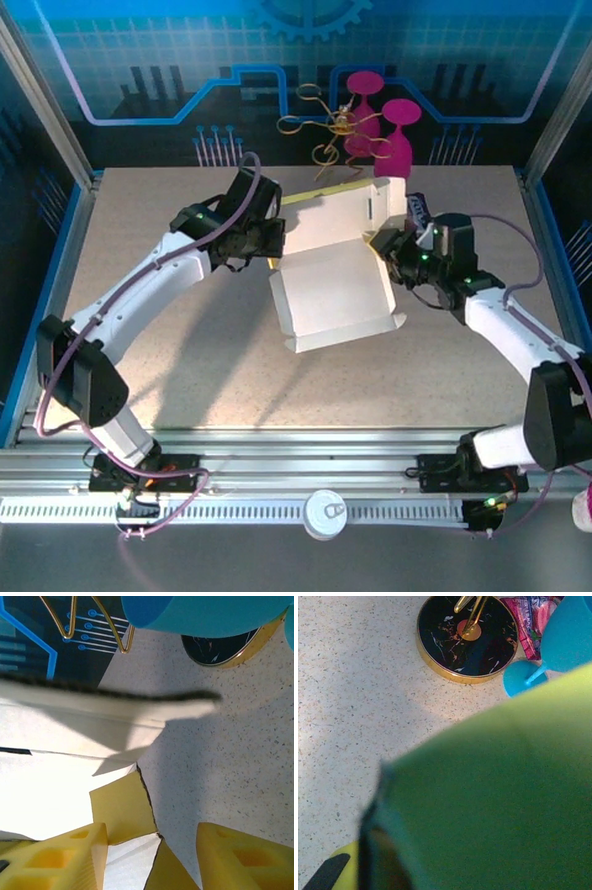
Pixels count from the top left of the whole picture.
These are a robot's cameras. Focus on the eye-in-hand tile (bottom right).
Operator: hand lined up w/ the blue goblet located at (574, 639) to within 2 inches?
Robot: No.
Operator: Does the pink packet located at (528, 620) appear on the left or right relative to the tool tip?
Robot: Right.
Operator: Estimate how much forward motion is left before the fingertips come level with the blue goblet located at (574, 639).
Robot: About 17.7 centimeters.
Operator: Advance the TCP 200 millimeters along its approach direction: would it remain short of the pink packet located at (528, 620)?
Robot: Yes.
